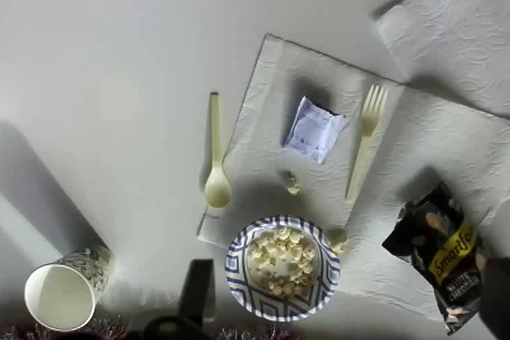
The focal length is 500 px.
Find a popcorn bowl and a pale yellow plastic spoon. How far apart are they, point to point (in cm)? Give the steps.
Popcorn bowl: pixel (239, 281), depth ≈ 66.5 cm
Pale yellow plastic spoon: pixel (217, 184), depth ≈ 65.7 cm
Difference in the image plane ≈ 13.1 cm
Depth difference = 66.5 − 65.7 = 0.8 cm
Straight-line distance = √(difference in the image plane² + depth difference²) = √(13.1² + 0.8²) = 13.1 cm
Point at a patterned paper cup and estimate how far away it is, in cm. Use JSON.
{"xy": [89, 271], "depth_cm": 62.1}
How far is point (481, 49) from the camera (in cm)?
58.4
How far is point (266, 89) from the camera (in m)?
0.617
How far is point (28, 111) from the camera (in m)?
0.654
